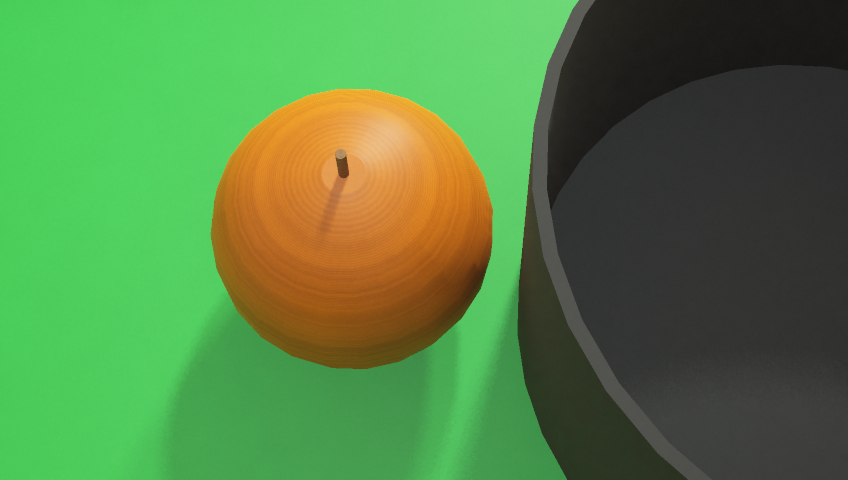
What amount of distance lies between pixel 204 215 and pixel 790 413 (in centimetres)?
17.0

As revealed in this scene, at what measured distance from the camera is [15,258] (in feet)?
1.139

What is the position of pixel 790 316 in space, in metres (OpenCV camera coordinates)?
(0.100, 0.021, 0.334)

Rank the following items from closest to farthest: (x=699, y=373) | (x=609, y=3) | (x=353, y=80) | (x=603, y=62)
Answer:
(x=609, y=3), (x=603, y=62), (x=699, y=373), (x=353, y=80)

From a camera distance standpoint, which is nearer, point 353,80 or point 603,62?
point 603,62

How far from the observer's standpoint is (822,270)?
1.111ft

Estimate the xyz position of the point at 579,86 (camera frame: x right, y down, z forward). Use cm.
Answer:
(3.8, -3.7, 29.8)

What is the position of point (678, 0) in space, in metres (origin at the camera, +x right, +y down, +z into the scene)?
(0.065, -0.061, 0.313)

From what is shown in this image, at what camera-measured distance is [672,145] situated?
35.4 cm

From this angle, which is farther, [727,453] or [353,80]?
[353,80]

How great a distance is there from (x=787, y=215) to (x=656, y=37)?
0.215 feet

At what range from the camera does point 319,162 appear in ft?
0.934

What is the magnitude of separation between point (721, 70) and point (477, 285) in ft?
0.366

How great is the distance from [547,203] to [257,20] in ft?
0.527

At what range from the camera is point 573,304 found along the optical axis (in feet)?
0.786

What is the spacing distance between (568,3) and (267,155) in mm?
130

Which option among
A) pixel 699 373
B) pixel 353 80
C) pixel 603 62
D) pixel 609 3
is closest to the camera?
pixel 609 3

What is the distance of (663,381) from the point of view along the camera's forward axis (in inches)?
12.89

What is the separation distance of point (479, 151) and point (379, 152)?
77mm

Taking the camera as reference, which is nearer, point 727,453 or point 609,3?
point 609,3

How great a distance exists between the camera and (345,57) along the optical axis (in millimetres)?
371

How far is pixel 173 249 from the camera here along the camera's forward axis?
348 millimetres

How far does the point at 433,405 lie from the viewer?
330mm
